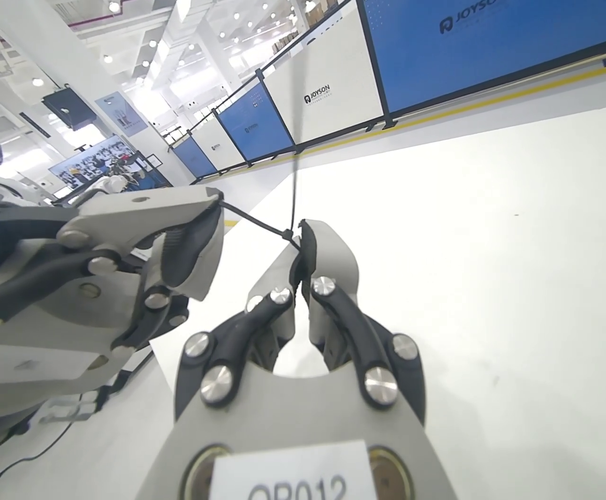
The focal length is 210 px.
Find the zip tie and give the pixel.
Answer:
(254, 221)

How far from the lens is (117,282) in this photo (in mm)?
112

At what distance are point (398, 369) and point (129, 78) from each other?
5753mm

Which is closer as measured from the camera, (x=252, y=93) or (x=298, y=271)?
(x=298, y=271)

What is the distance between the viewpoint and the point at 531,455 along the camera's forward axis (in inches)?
4.92

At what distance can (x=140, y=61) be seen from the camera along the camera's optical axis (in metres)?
3.729

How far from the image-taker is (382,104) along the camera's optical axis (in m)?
1.768

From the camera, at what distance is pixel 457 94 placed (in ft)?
4.993

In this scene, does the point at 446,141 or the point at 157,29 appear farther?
the point at 157,29

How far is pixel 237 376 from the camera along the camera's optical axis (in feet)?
0.194

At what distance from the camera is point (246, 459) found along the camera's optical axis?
1.81 inches

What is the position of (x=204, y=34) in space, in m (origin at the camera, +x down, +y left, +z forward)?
(-3.616, 2.085, 3.824)

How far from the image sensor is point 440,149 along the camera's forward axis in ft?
1.316

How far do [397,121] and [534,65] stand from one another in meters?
0.865

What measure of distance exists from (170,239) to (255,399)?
0.267 ft

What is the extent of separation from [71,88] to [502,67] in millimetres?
4036

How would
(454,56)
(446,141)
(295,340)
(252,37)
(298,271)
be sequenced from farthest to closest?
1. (252,37)
2. (454,56)
3. (446,141)
4. (295,340)
5. (298,271)

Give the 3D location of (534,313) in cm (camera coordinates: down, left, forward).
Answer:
(6.4, -17.5, 17.1)
